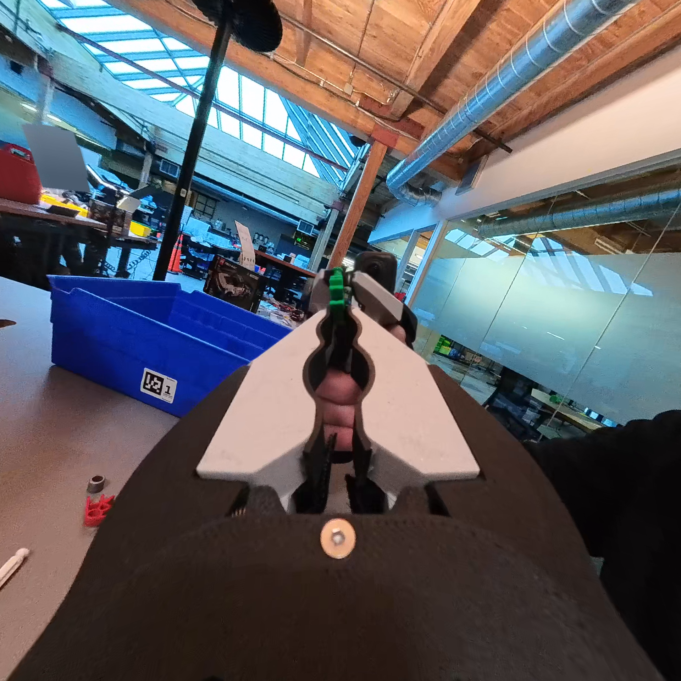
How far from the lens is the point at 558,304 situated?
81.64 inches

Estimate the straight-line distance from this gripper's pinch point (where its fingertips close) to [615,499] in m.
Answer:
0.36

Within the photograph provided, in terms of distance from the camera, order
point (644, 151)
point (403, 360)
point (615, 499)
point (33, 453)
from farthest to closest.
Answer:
point (644, 151)
point (615, 499)
point (33, 453)
point (403, 360)

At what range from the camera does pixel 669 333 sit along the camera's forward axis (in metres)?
1.47

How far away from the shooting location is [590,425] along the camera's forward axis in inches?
88.24

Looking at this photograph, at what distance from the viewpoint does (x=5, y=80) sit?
15.269ft

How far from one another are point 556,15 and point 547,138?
4.858ft

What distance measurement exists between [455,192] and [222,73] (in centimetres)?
437.2

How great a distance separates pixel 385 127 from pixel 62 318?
444.3 centimetres

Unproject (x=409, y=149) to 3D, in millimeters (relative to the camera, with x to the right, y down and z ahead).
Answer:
(919, -2539, 3806)

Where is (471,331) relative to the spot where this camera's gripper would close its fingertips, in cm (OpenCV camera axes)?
(130.9, -7.9, 270.9)

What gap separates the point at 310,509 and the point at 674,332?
210.3 cm

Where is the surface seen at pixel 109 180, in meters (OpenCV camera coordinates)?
(-1.905, -1.319, 2.359)

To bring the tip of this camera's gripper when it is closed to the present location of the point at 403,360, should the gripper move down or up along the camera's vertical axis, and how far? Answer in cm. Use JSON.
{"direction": "down", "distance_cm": 2.2}

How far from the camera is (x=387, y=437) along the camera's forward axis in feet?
0.23

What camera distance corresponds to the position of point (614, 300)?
1750 millimetres

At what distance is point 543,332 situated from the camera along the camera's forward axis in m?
2.12

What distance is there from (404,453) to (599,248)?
14.261 feet

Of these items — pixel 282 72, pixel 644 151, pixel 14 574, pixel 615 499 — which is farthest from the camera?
pixel 282 72

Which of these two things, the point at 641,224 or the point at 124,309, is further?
the point at 641,224

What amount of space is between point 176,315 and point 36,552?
392 mm

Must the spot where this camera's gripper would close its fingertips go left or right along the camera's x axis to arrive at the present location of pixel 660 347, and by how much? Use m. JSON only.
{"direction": "right", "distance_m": 1.660}

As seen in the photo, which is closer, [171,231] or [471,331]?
[171,231]

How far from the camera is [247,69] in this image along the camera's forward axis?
3.37 meters

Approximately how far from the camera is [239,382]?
0.289 feet

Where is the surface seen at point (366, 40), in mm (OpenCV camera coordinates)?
(269, -3142, 2990)

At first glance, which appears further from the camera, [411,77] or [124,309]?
[411,77]
